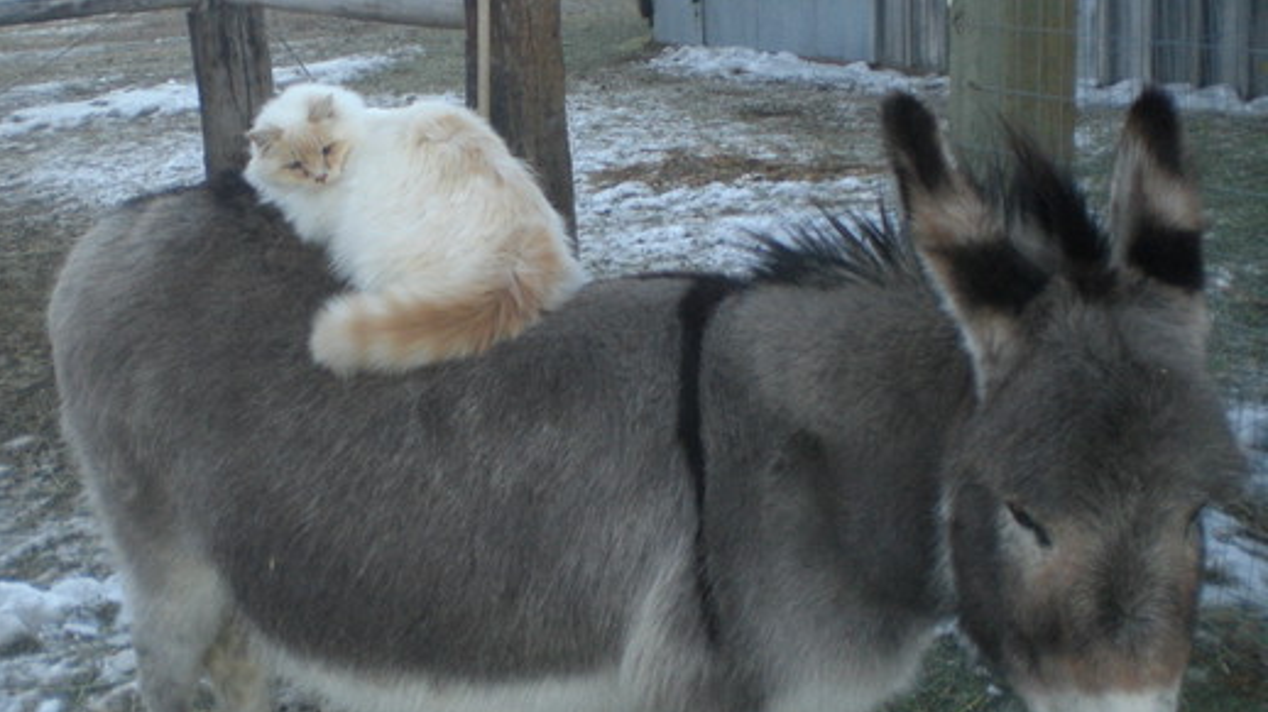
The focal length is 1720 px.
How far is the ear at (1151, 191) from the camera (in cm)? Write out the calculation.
Edges: (1154, 86), (1159, 285)
Physical size ≈ 19.2 cm
Apparent size = sqrt((1159 - 1154)^2 + (285 - 86)^2) = 199 px
Distance = focal length * physical size / apparent size = 1720 * 19.2 / 199 = 165.9 cm
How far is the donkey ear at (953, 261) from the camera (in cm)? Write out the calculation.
Edges: (892, 92), (1016, 356)
Physical size ≈ 27.6 cm
Apparent size = sqrt((1016 - 892)^2 + (356 - 92)^2) = 292 px
Distance = focal length * physical size / apparent size = 1720 * 27.6 / 292 = 162.6 cm
